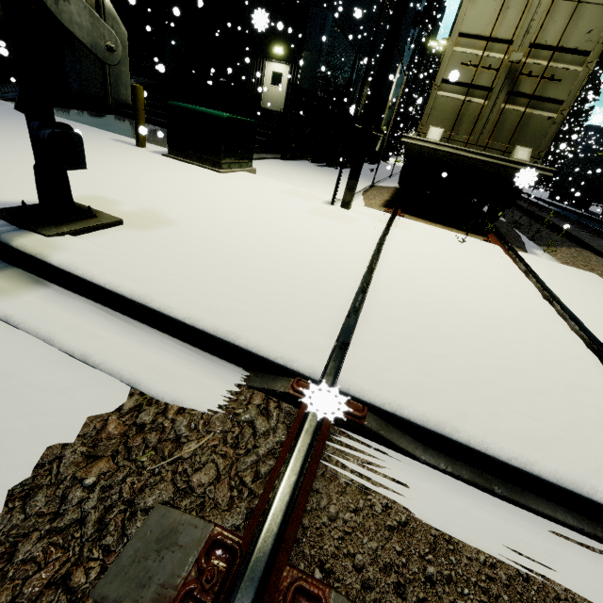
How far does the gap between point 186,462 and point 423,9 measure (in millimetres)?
45997

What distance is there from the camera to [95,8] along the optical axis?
2.14m

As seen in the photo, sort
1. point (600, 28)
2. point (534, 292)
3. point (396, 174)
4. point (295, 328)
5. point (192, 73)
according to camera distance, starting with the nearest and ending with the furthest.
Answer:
point (295, 328) → point (534, 292) → point (600, 28) → point (396, 174) → point (192, 73)

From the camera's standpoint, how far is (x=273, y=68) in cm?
1766

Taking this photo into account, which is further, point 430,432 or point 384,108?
point 384,108

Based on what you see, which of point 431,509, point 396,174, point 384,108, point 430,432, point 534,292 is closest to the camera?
point 431,509

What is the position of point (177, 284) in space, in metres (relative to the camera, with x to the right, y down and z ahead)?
(-0.89, -0.12, 2.16)

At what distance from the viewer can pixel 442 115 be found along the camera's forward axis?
6.23 meters

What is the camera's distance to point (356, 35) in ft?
93.6

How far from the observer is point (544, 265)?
5156mm

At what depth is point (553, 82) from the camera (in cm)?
546

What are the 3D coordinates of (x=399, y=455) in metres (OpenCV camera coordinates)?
(0.52, 0.81, 1.59)

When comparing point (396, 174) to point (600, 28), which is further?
point (396, 174)

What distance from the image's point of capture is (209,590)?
0.91 metres

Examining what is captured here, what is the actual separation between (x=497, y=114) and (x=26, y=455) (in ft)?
26.6

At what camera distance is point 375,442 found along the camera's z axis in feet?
5.30

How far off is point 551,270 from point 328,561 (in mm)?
5699

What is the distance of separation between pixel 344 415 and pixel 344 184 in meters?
9.20

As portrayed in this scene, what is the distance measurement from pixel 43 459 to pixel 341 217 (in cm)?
470

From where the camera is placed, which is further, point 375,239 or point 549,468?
point 375,239

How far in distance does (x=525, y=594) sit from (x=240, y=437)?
1.31 meters

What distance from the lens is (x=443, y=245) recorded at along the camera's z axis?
492 cm

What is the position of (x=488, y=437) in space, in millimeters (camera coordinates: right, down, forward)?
(952, 693, 1535)
